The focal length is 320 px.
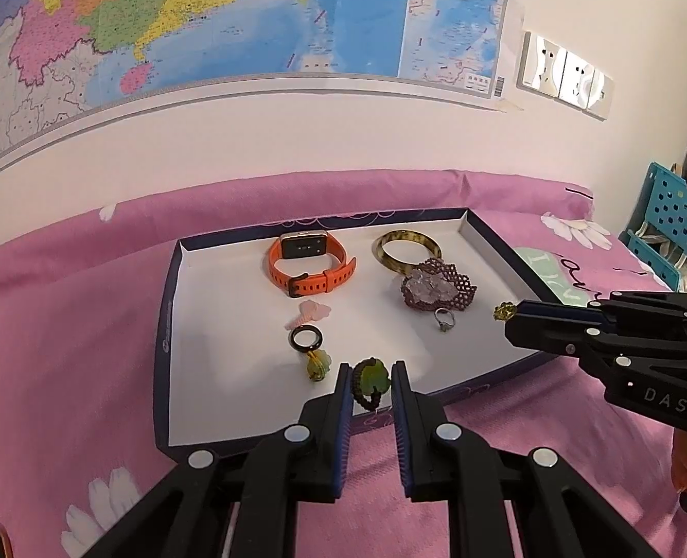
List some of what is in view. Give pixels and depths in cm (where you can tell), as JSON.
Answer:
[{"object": "silver ring", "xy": [444, 319]}, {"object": "pink hair clip", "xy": [311, 314], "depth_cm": 22.7}, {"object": "pink floral bedsheet", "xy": [58, 346]}, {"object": "black ring", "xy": [306, 339]}, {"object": "yellow-green charm", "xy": [317, 367], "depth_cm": 18.5}, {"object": "orange smartwatch", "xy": [311, 264], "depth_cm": 27.6}]

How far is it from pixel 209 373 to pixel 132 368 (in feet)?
0.21

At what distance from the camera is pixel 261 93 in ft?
0.89

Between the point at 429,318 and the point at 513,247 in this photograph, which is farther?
the point at 513,247

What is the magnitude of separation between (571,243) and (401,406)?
15.92 inches

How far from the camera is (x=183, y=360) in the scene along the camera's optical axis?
192 mm

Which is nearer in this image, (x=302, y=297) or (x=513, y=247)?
(x=302, y=297)

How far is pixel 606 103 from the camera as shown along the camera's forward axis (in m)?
0.35

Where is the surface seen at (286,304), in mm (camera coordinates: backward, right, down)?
(-238, -43, 19)

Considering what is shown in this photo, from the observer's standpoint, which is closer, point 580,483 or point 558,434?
point 580,483

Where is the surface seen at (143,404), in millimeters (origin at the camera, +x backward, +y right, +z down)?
(-164, -132, 79)

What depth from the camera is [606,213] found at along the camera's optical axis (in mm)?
545

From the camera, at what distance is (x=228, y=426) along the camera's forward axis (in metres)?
0.16

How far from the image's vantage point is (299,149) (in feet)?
1.05

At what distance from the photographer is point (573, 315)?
13.2 cm

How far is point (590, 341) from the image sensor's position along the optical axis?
10.7 centimetres

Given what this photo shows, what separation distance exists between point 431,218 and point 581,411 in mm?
233

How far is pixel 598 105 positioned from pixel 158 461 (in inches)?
28.15
